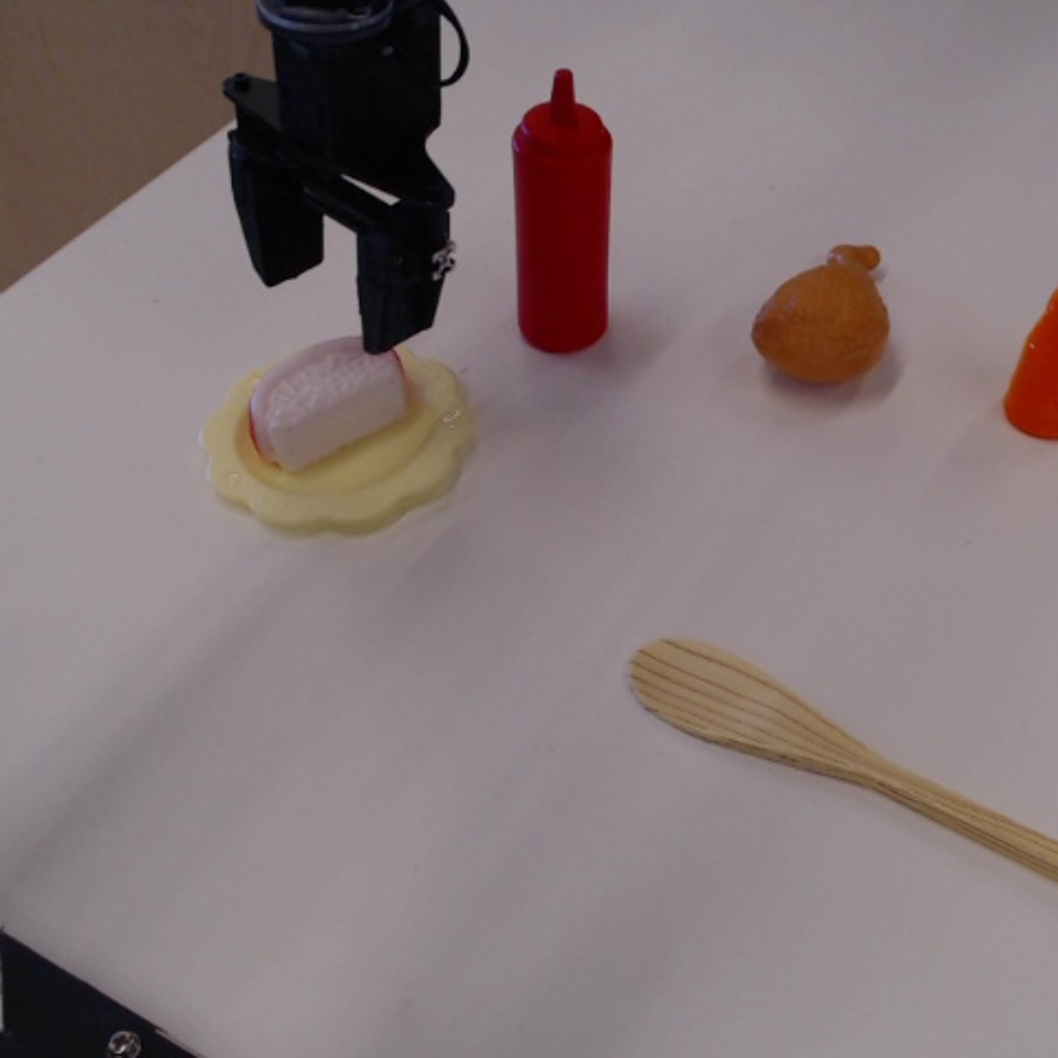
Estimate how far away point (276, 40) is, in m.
0.406
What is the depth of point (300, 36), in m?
0.387
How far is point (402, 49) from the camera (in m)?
0.415
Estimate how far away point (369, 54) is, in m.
0.405
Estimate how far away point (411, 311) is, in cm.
45.7
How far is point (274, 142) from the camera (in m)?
0.454
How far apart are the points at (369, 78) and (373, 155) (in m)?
0.024
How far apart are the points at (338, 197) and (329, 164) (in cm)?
1.9
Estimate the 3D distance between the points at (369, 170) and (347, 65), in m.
0.032
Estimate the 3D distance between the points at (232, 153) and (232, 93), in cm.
1.9
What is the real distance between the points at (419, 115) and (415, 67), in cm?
1.7
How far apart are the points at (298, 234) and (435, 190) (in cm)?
8.8
